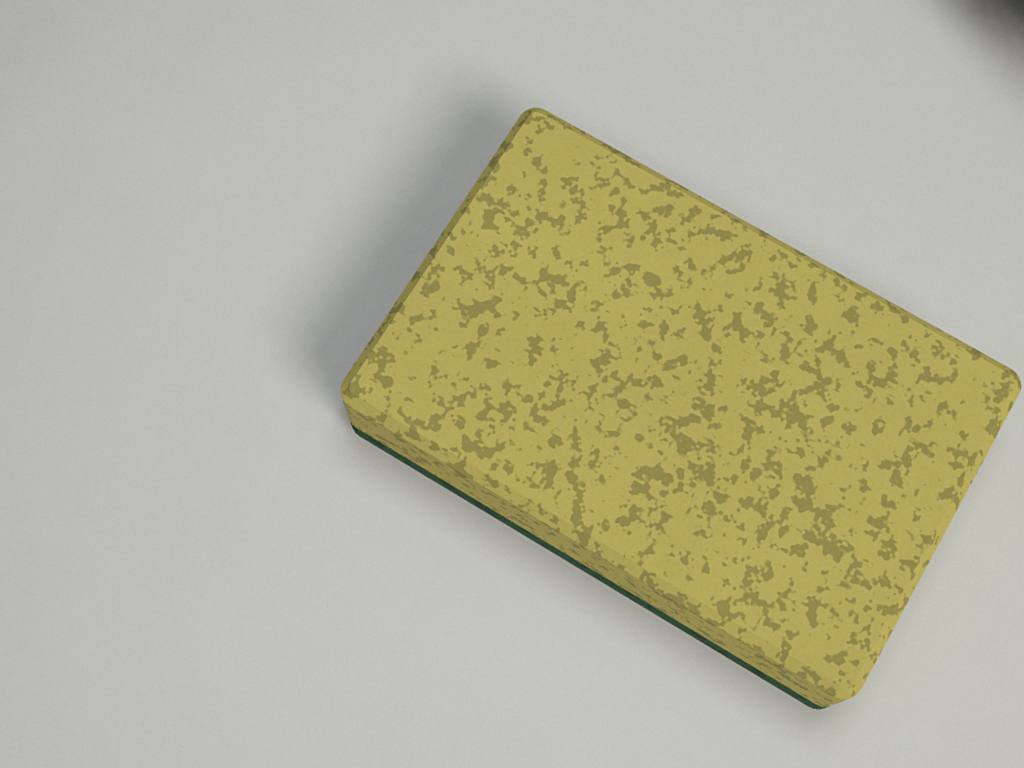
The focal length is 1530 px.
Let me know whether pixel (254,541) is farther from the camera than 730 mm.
No
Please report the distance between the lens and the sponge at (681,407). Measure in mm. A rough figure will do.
Roughly 297 mm from the viewpoint.
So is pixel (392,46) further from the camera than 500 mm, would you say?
No
